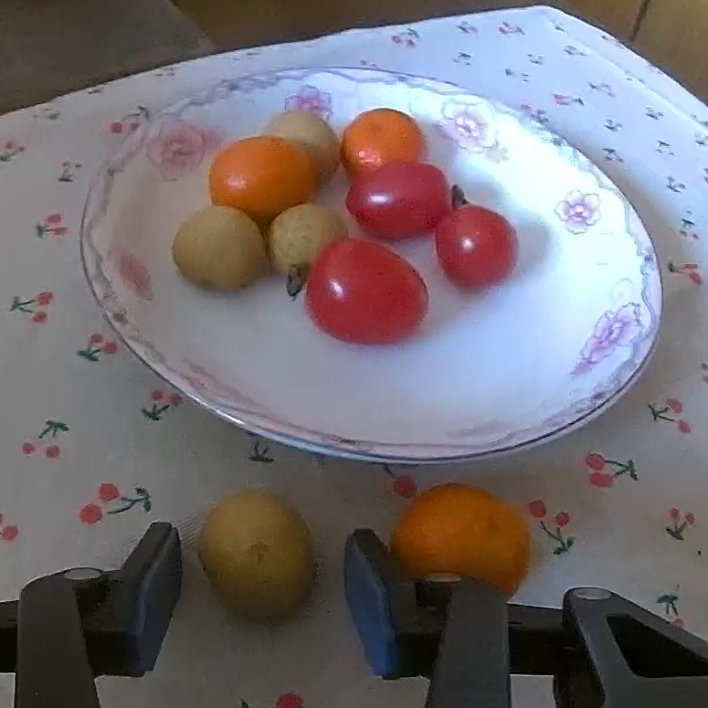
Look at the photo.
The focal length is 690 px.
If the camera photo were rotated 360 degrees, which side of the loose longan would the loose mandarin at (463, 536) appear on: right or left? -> right
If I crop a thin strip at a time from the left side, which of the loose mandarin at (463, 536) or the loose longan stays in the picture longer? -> the loose mandarin
